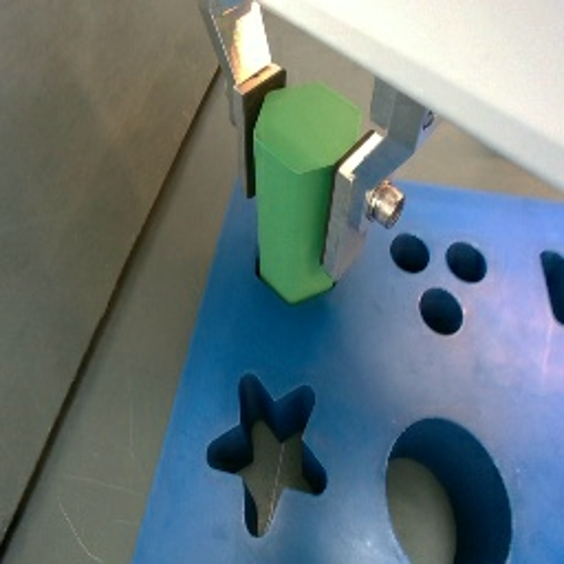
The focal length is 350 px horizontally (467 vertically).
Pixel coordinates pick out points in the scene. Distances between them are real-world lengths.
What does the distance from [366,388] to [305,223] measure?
57 millimetres

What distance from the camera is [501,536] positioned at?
122 millimetres

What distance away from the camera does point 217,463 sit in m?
0.145

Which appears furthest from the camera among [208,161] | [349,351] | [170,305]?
[208,161]

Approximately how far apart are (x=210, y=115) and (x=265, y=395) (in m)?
0.225

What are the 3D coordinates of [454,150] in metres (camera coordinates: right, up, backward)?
(0.140, 0.078, -0.267)

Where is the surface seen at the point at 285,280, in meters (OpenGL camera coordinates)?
(0.004, 0.001, -0.154)

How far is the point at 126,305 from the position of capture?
226mm

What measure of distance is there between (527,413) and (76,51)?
0.290 meters

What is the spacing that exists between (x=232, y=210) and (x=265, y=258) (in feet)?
0.137

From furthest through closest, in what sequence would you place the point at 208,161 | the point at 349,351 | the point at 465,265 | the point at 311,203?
the point at 208,161, the point at 465,265, the point at 349,351, the point at 311,203

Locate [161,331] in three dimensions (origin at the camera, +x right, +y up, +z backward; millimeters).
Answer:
(-71, -22, -215)

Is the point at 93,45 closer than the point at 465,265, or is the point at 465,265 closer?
the point at 465,265

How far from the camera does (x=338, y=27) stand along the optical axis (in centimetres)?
7.7

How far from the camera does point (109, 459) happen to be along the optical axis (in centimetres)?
18.4

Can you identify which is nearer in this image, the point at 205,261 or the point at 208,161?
the point at 205,261

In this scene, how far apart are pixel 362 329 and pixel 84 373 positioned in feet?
0.542

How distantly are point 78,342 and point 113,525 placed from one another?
0.083 metres

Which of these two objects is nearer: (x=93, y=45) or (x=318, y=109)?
(x=318, y=109)

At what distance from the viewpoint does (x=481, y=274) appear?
0.549 feet

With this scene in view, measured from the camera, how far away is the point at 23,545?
16.9 cm

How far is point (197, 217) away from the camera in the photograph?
25.5 cm

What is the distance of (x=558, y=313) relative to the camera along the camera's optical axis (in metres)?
0.172
